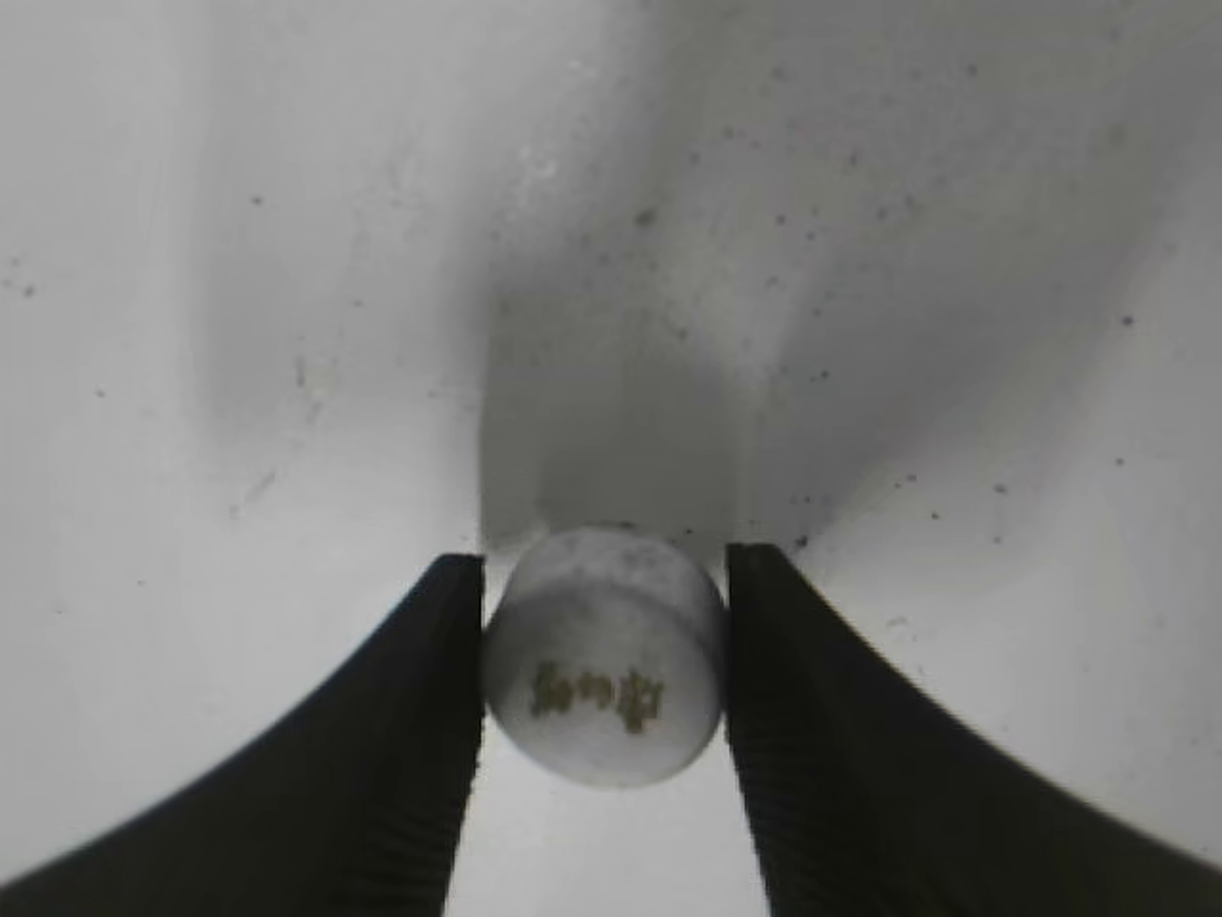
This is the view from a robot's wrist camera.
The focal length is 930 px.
- Tell me the width of the cap at 602,654 in the real world.
- Best guess: 2.8 centimetres.
